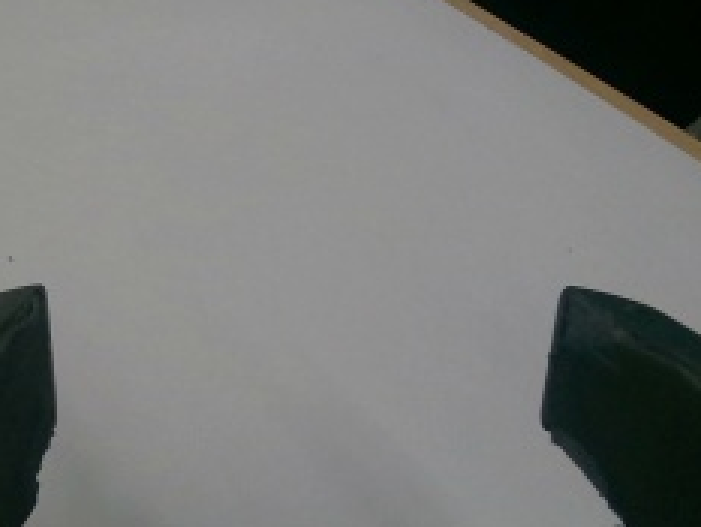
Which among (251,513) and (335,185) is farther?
(335,185)

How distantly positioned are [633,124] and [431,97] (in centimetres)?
14.1

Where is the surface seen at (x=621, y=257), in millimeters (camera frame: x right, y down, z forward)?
(111, -2, 295)

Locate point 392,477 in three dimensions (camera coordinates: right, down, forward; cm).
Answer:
(1.0, 5.4, 16.9)

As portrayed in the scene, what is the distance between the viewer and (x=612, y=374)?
0.286 feet

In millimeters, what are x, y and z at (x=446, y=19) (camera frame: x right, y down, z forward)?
(60, -158, 442)

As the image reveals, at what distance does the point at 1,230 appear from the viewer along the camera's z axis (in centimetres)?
17.6

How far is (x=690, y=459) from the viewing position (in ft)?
0.25

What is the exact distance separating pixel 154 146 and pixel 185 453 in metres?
0.12

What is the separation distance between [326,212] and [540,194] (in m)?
0.12

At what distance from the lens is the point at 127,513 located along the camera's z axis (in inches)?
5.28

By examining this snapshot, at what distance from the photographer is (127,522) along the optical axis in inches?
5.22

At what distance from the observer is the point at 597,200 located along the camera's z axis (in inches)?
12.85

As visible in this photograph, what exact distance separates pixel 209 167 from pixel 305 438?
112mm

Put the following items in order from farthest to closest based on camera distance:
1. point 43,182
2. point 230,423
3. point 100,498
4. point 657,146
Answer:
point 657,146
point 43,182
point 230,423
point 100,498

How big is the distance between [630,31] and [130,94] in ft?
5.10

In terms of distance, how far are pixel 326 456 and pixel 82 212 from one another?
10.4cm

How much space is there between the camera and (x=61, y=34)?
0.27 m

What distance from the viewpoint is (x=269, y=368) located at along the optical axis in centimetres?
17.9

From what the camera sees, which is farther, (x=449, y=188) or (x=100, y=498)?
(x=449, y=188)

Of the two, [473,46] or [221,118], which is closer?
[221,118]

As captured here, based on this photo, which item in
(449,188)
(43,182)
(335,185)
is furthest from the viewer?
(449,188)

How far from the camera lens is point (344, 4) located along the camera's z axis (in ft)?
1.32
